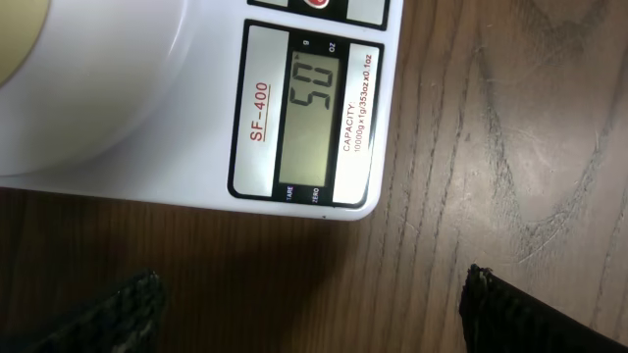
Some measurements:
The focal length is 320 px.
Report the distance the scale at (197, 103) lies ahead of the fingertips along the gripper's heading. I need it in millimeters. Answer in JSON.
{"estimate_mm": 49}
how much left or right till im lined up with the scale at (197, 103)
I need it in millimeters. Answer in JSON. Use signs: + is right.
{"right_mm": -44}
